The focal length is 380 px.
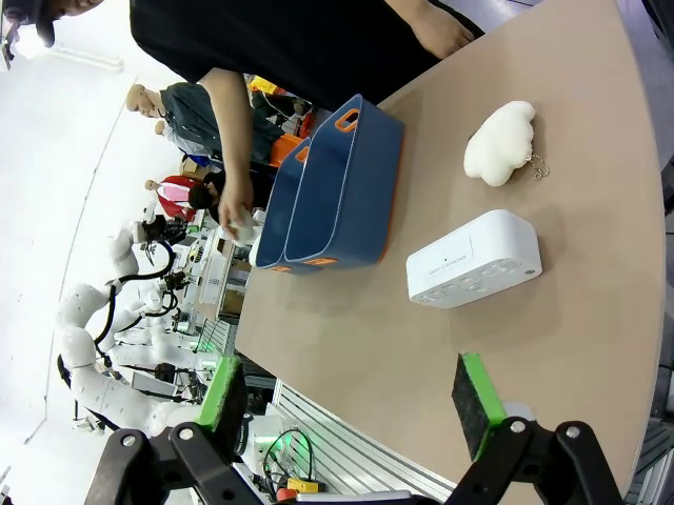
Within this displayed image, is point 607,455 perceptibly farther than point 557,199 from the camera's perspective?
No

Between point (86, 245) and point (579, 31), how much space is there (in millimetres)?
5637

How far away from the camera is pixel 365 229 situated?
57.0 centimetres

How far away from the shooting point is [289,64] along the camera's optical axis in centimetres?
73.8

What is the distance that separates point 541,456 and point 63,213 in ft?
18.889

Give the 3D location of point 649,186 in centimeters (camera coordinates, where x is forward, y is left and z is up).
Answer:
(24.4, -26.6, 6.3)

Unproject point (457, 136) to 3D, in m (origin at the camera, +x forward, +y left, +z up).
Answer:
(0.498, -0.167, 0.173)

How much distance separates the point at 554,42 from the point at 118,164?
5.613 metres

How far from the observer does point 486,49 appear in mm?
477

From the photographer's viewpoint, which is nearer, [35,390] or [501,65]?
[501,65]

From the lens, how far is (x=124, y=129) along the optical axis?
185.09 inches

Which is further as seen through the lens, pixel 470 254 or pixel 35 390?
pixel 35 390

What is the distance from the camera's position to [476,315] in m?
0.394

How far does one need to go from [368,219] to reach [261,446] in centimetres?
88.5

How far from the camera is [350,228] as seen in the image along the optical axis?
55.2 cm

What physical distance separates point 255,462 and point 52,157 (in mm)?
5273

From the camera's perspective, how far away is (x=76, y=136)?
4.325 metres

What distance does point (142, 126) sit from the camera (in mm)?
4851

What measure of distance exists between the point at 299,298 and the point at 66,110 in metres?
5.541

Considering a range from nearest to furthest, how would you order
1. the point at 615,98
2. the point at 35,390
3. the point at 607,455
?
the point at 607,455
the point at 615,98
the point at 35,390

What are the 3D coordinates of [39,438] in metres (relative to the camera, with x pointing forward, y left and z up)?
(3.512, 3.930, -2.350)

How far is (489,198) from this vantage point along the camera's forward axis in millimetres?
420

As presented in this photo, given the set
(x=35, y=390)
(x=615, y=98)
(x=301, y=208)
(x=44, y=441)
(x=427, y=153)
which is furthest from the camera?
(x=35, y=390)
